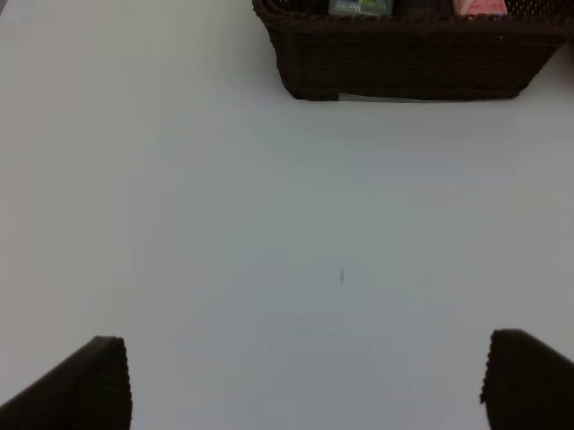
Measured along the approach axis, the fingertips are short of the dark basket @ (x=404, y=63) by 40.0 cm.
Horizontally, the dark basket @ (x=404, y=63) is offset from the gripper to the right.
